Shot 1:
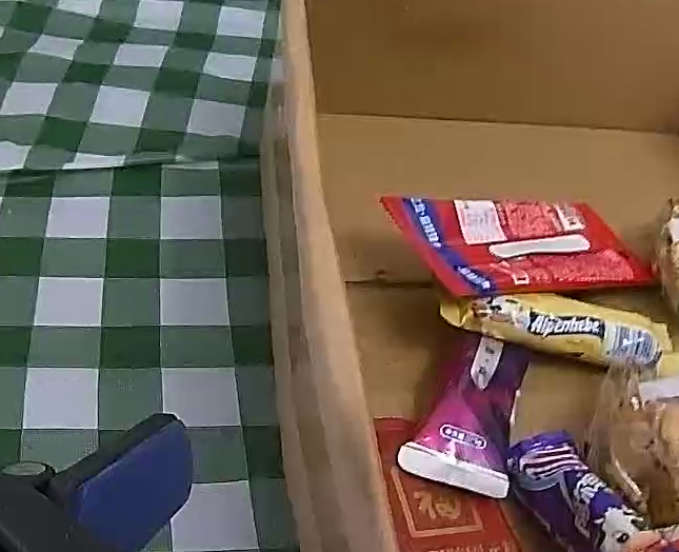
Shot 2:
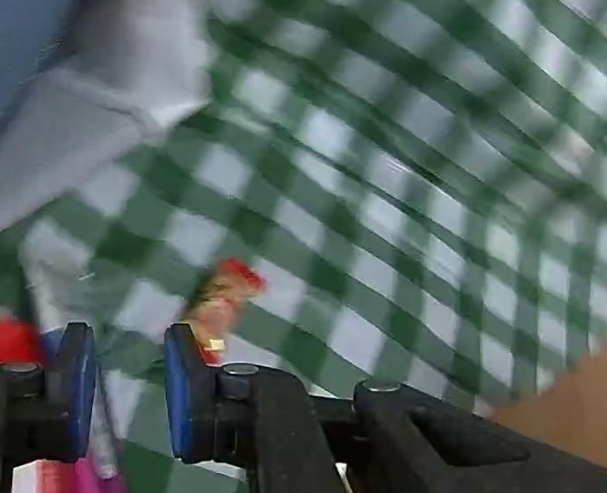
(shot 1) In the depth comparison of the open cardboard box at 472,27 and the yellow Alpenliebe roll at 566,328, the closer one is the yellow Alpenliebe roll.
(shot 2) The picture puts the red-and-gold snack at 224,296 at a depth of 34.2 cm.
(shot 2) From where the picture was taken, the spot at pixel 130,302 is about 31.2 cm away.
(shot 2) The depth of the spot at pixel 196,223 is 36.2 cm.
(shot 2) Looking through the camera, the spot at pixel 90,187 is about 33.3 cm away.
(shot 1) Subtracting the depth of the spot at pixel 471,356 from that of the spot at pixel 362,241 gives 7.0 cm.
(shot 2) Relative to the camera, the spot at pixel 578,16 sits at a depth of 46.9 cm.
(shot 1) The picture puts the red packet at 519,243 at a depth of 34.3 cm.
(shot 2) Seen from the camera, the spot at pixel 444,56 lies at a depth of 45.6 cm.
